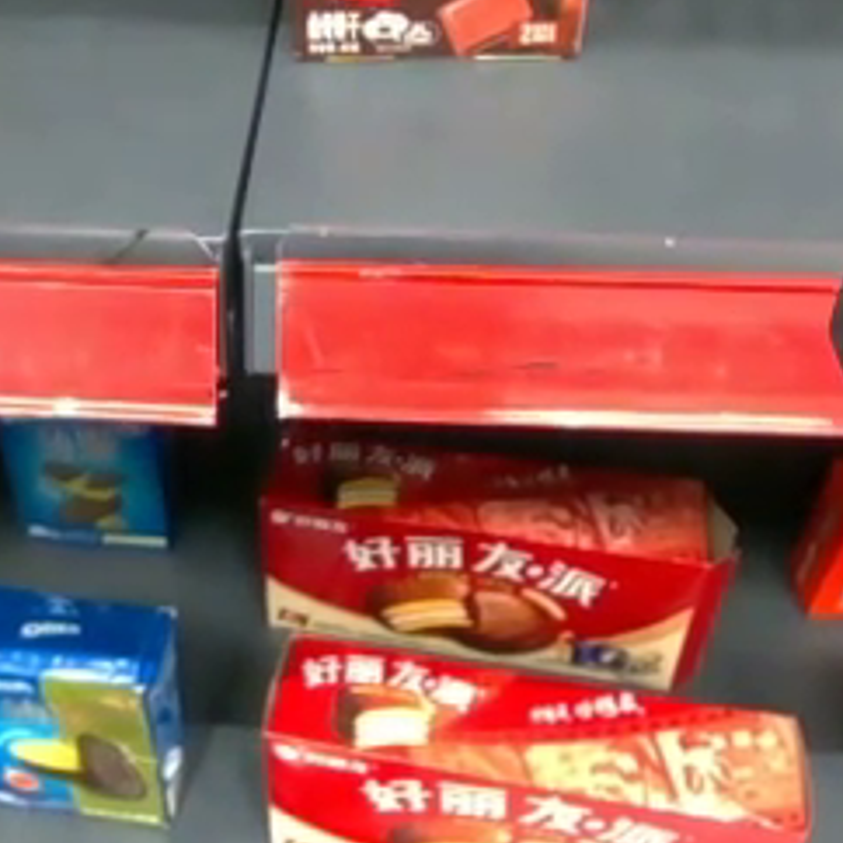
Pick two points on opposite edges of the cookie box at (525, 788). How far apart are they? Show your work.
Physical size ~ 22.5 cm
Opposite edges: (266, 743), (801, 836)
Size in the image = sqrt((801 - 266)**2 + (836 - 743)**2) = 543 px
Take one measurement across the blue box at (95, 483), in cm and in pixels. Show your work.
Physical size ~ 9.3 cm
Opposite edges: (13, 480), (166, 486)
Size in the image = sqrt((166 - 13)**2 + (486 - 480)**2) = 153 px
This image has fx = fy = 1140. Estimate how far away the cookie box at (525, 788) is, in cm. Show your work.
Distance = focal length * physical size / size in the image = 1140 * 22.5 / 543 = 47.2 cm
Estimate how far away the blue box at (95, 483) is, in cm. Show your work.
Distance = focal length * physical size / size in the image = 1140 * 9.3 / 153 = 69.3 cm
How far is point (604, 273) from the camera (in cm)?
26.9
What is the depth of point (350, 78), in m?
0.334
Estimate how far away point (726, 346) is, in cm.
27.1
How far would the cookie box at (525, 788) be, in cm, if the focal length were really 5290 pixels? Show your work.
Distance = focal length * physical size / size in the image = 5290 * 22.5 / 543 = 219.2 cm
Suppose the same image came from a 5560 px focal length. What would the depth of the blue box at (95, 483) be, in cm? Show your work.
Distance = focal length * physical size / size in the image = 5560 * 9.3 / 153 = 338.0 cm
